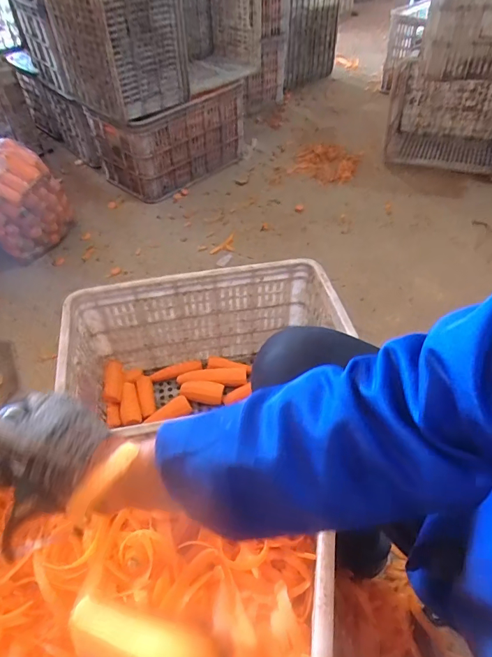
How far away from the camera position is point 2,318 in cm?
127.7

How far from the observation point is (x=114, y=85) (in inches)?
60.35

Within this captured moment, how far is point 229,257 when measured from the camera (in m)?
1.419

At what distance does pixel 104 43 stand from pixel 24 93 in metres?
0.824

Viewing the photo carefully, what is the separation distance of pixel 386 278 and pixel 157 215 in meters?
0.881

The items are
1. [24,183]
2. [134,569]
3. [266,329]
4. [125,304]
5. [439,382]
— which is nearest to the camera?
[439,382]

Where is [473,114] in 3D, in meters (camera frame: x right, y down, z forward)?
(0.921, -0.859, 1.860)

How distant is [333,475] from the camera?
298 millimetres

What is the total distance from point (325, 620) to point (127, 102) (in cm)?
164.0

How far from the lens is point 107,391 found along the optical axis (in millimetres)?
998

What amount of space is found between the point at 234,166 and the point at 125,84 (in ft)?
1.758

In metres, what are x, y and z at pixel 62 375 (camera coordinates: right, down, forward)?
(-0.313, 0.082, 0.724)

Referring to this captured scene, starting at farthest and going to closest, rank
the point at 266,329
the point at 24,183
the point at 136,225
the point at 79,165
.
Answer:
the point at 79,165 > the point at 136,225 > the point at 24,183 > the point at 266,329

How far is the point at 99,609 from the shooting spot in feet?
0.919

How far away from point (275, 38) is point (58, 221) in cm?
173.2

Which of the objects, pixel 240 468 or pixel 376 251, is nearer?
pixel 240 468

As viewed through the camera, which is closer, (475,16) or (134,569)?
(134,569)

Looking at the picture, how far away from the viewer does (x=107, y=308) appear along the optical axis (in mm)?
918

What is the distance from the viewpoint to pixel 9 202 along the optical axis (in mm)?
1339

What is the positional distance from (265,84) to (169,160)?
1.098m

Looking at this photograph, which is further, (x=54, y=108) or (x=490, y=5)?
(x=54, y=108)

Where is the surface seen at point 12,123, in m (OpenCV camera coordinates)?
(-1.096, -0.953, 2.091)

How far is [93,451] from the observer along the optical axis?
1.098 feet
